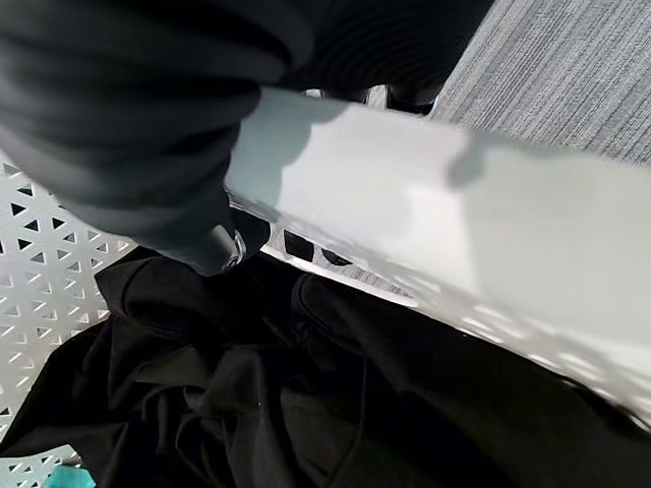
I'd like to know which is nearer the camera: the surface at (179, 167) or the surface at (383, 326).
The surface at (179, 167).
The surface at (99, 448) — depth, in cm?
17.9 centimetres.
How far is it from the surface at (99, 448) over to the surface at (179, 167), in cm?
19.3 centimetres.
